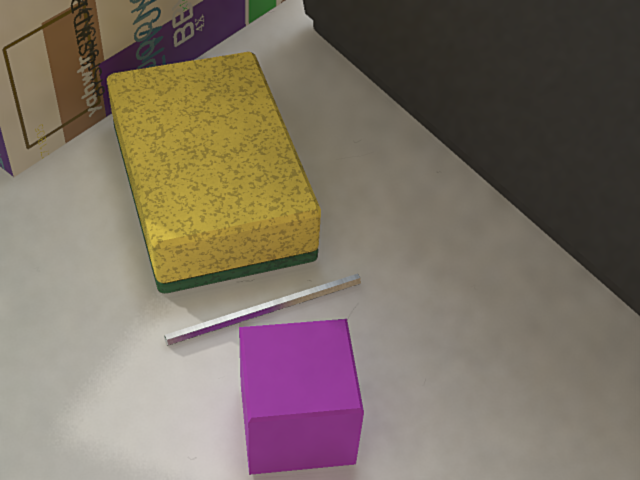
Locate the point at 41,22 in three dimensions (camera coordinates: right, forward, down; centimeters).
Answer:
(-11.0, 39.5, -8.6)

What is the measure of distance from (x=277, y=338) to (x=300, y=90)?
17.3cm

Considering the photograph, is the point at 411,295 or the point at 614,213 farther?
the point at 411,295

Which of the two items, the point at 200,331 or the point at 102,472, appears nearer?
the point at 102,472

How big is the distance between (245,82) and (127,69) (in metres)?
0.058

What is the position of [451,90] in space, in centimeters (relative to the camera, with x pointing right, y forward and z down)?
(5.5, 41.8, -6.2)

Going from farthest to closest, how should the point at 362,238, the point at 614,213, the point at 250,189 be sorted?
the point at 362,238, the point at 250,189, the point at 614,213

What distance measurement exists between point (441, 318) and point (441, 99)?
99 mm

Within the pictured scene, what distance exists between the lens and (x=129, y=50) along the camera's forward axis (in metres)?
0.445

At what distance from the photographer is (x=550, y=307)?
40.0 centimetres

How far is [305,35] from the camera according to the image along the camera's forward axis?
0.504m

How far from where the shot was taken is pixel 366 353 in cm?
38.1

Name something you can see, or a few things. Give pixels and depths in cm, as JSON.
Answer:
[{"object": "sponge", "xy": [212, 172], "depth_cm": 39.7}, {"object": "cube", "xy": [299, 396], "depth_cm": 32.4}]

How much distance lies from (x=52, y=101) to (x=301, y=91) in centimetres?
11.7

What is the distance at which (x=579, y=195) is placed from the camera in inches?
15.01

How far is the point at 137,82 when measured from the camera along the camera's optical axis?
429mm

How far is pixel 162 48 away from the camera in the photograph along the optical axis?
463mm

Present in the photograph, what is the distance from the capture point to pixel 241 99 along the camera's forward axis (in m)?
0.425
